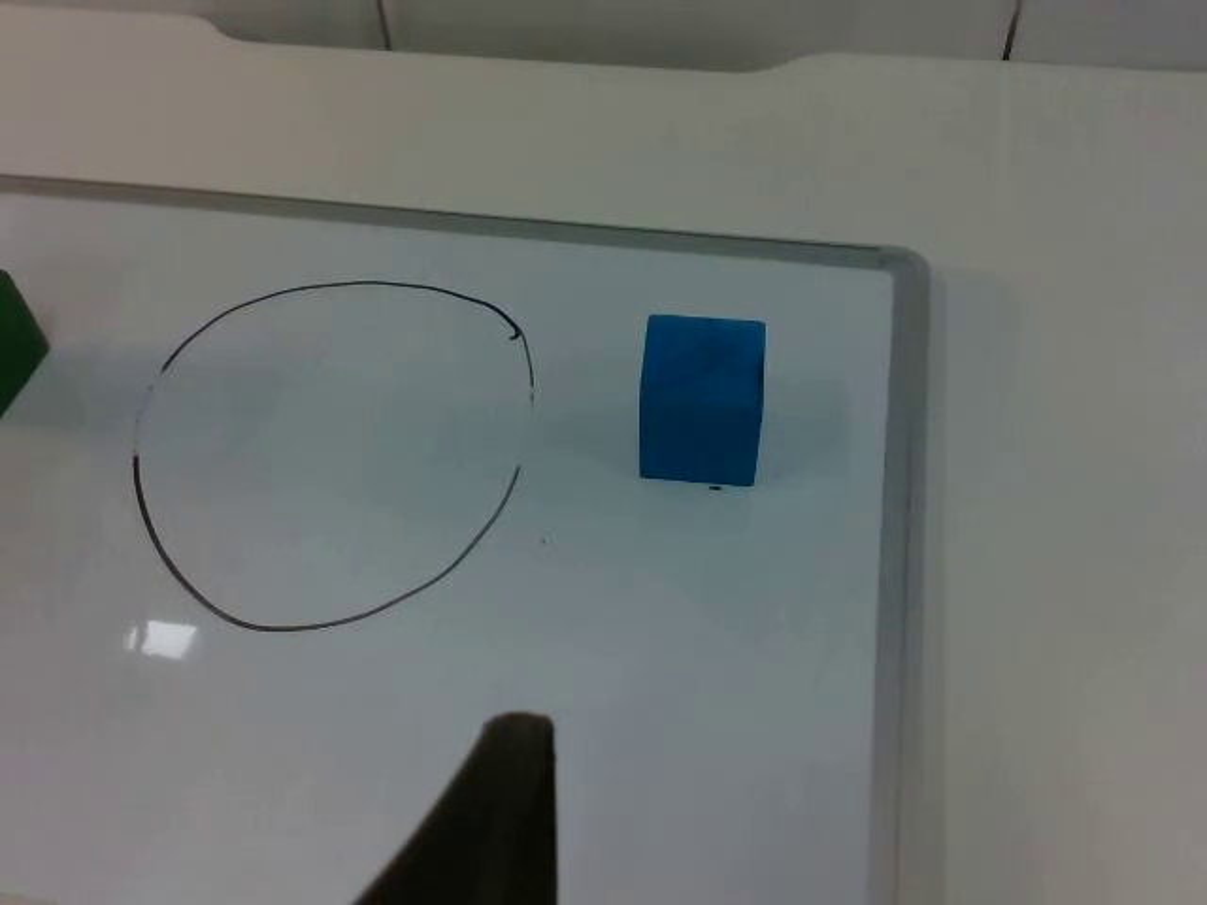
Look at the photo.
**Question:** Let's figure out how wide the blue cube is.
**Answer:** approximately 1.9 inches

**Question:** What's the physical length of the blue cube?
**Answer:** approximately 2.7 inches

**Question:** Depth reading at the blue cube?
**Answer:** approximately 17.5 inches

